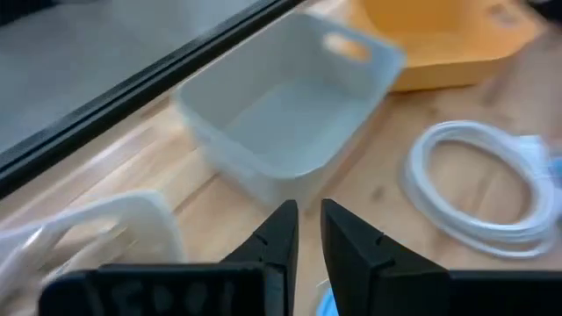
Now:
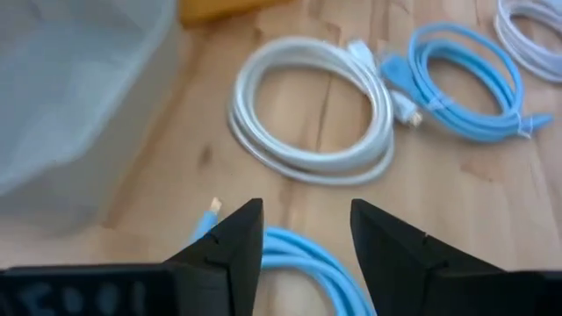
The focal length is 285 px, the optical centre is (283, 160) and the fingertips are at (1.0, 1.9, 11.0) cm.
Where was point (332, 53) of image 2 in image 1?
[502, 140]
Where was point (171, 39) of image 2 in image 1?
[380, 106]
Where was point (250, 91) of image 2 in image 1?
[424, 154]
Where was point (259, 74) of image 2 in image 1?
[433, 143]
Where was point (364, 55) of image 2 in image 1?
[536, 149]
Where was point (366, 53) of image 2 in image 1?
[539, 148]
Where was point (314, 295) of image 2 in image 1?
out of view
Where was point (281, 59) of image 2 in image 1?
[453, 135]
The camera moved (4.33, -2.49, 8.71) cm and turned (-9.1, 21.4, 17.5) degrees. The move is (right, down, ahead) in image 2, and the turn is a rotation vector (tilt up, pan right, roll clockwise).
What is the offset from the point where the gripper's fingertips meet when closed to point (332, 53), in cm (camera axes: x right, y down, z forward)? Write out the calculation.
Match in image 1: (502, 140)
Lens distortion: small, but the parallax is too slight for a reliable depth
Depth by eye: about 27.5 cm
Right of the camera: about 4.7 cm
Down from the camera: about -10.5 cm
From the fingertips = (right, down, depth) - fingertips = (4.7, -10.5, 27.5) - (1.0, 1.9, 11.0) = (3.7, -12.4, 16.5) cm
Would the fingertips close on that exact spot? no
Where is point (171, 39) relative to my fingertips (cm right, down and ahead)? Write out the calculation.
Match in image 1: (380, 106)
Lens distortion: small
Corrected for the turn = (380, 106) rotated by (9.1, -21.4, -17.5) degrees = (246, 50)
Shift in x = 246 - 171 = 75 px
Pixels from centre = 246 - 283 = -37 px
Depth = (focal length * move right - pixels from centre * move ahead) / shift = (285 * 4.33 - (-37) * 8.71) / 75 = (1234.05 - (-322.27)) / 75 = 1556.32 / 75 = 20.8 cm
Right of the camera = (x - centre x) * depth / focal length = (171 - 283) * 20.8 / 285 = -8.2 cm
Down from the camera = (y - centre y) * depth / focal length = (39 - 160) * 20.8 / 285 = -8.8 cm
From the fingertips = (right, down, depth) - fingertips = (-8.2, -8.8, 20.8) - (1.0, 1.9, 11.0) = (-9.2, -10.7, 9.8) cm
Would the fingertips close on that exact spot? no
